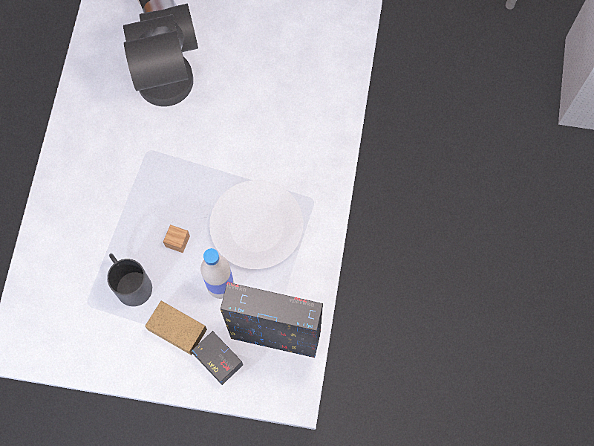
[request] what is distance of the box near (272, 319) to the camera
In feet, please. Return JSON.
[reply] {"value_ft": 5.7}
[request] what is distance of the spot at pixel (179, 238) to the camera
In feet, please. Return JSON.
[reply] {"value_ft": 6.7}
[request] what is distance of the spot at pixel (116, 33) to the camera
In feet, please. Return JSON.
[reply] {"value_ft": 7.4}
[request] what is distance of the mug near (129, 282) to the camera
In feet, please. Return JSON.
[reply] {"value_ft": 6.8}
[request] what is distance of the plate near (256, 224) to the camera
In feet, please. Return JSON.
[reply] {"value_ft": 6.9}
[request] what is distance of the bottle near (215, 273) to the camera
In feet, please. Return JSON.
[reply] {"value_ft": 6.2}
